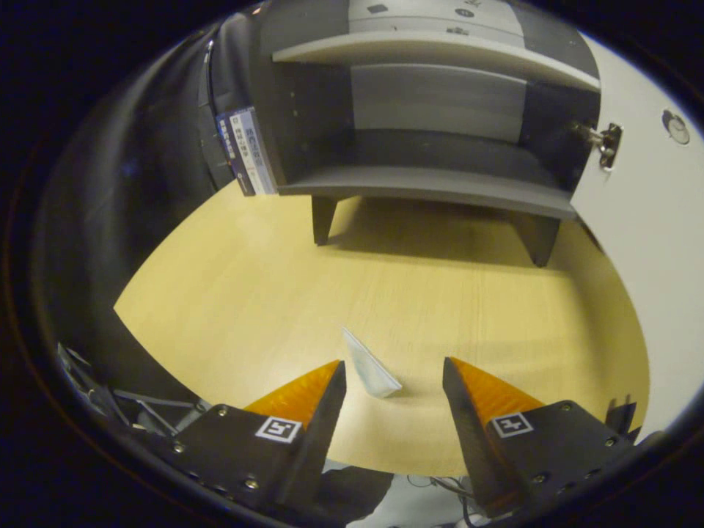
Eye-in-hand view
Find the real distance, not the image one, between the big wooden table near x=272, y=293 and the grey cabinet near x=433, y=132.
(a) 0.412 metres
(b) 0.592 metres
a
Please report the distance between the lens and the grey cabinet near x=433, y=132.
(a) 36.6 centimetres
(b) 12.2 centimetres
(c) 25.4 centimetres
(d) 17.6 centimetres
a
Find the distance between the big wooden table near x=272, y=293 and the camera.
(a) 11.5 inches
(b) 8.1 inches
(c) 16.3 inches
a
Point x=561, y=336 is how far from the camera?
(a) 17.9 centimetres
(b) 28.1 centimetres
a
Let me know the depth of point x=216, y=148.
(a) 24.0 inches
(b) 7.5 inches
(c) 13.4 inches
a
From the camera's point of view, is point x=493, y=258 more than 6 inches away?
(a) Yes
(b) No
a
